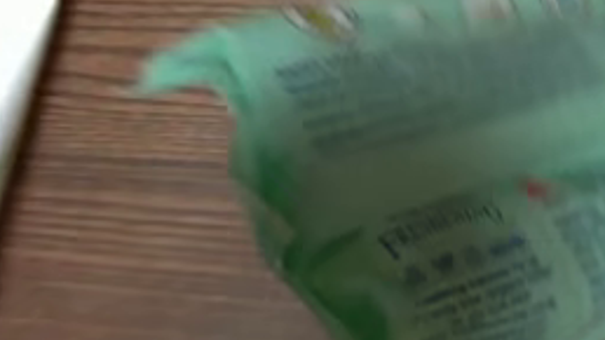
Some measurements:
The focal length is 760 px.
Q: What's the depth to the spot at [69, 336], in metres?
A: About 0.26 metres.
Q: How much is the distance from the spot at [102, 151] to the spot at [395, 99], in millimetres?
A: Estimated: 96 millimetres.
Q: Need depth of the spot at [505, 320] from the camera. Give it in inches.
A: Roughly 9 inches from the viewpoint.
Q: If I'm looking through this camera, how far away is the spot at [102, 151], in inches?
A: It's roughly 10 inches from the lens.
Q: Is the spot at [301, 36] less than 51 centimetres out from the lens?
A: yes
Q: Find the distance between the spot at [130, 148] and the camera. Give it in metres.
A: It's roughly 0.25 metres from the lens.
